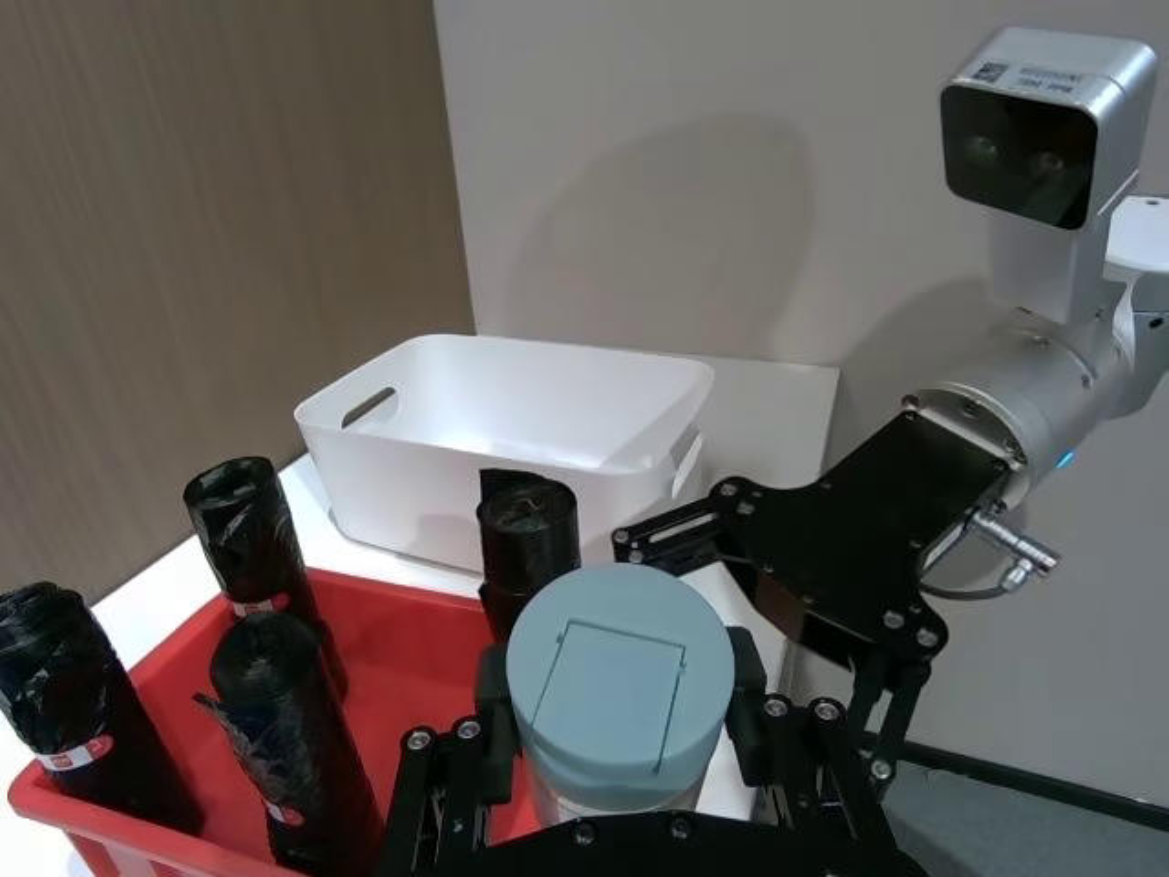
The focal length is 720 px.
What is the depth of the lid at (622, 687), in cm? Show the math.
Real size ≈ 4.9 cm
Opposite edges: (509, 697), (733, 679)
Size in the image = √((733 - 509)² + (697 - 679)²) = 225 px
Depth = focal length · real size / size in the image = 720 · 4.9 / 225 = 15.7 cm
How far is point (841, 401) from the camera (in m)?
0.879
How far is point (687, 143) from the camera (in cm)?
79.4
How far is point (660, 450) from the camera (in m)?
0.656
